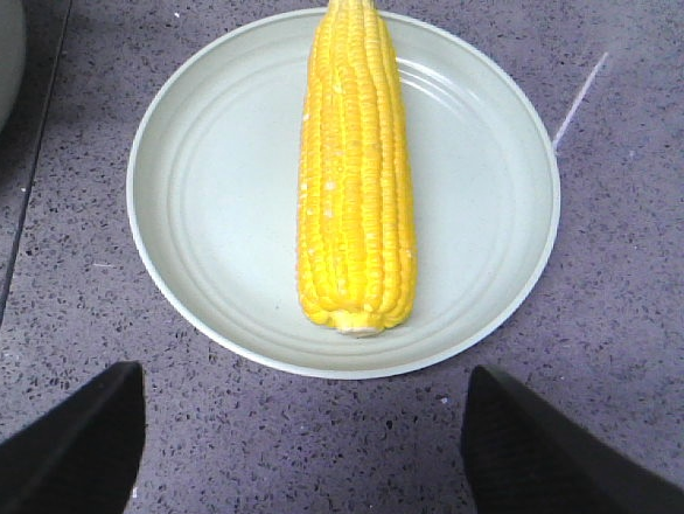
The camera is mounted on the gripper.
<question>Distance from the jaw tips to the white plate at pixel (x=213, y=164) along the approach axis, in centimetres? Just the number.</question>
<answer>18.4</answer>
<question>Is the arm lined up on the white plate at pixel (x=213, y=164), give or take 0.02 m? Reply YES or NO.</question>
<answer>NO</answer>
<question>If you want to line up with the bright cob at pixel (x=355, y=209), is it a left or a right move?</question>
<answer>right</answer>
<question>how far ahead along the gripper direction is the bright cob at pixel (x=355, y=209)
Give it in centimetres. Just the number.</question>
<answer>12.0</answer>
